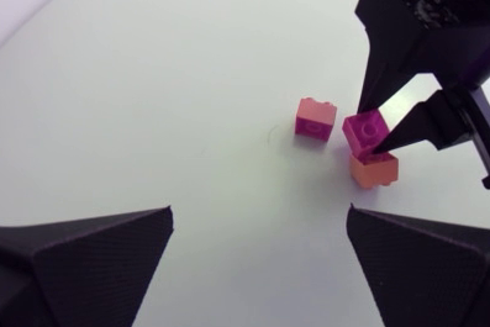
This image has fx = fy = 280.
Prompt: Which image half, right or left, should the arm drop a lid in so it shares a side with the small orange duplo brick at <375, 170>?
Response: right

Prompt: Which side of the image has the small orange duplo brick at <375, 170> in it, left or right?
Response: right

